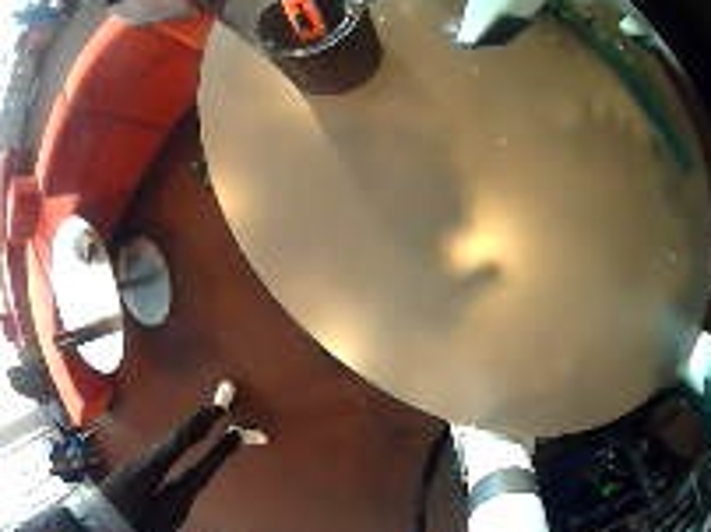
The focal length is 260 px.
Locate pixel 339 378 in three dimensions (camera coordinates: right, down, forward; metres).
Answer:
(-0.059, 0.526, 1.169)

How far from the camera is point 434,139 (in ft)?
0.919

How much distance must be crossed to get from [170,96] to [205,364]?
1488mm

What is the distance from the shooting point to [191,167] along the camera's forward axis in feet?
3.931

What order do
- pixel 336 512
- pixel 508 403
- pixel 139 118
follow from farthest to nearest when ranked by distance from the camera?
1. pixel 336 512
2. pixel 139 118
3. pixel 508 403

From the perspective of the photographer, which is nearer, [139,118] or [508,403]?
[508,403]

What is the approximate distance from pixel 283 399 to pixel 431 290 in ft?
4.108

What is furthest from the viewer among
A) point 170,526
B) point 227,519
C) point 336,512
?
point 227,519

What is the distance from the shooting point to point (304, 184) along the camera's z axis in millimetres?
312

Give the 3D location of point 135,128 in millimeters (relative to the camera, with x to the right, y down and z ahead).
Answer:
(-1001, -750, 951)

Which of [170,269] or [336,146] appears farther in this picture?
[170,269]

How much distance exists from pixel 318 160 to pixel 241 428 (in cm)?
159.0

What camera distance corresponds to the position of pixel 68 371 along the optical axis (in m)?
1.242

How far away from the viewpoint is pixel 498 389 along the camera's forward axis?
288mm

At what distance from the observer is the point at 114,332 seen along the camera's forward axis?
34.54 inches

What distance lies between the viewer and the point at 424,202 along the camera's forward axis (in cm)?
28.9

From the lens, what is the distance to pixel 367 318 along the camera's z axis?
1.026 feet

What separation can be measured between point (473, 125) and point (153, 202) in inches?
65.38

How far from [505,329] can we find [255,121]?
1.281 ft

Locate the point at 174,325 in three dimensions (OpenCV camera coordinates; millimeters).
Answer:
(-1116, 341, 1350)

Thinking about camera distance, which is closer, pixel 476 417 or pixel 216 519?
pixel 476 417

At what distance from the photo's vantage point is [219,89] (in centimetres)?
31.7

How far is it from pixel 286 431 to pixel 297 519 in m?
0.912
